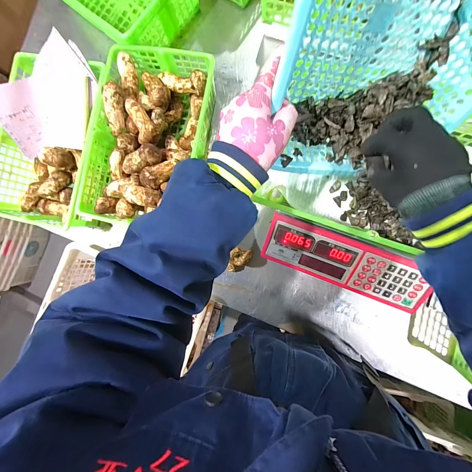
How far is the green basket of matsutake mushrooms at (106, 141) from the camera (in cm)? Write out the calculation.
Edges: (141, 45), (113, 222)
Physical size ≈ 37.4 cm
Size in the image = √((141 − 113)² + (222 − 45)²) = 179 px
Focal length ≈ 260 px
Depth = focal length × physical size / size in the image = 260 × 37.4 / 179 = 54.3 cm
